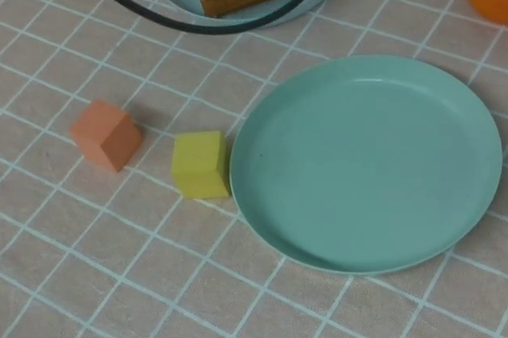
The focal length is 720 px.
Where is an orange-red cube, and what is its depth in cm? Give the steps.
Pixel: (104, 130)
Edges: (80, 114), (132, 155)
Apparent span = √((132 - 80)² + (155 - 114)²) = 66 px
Actual span ≈ 4.9 cm
Depth = focal length · actual span / apparent span = 720 · 4.9 / 66 = 53.5 cm
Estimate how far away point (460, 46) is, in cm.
56.7
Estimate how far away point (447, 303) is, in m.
0.461
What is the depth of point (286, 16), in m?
0.607
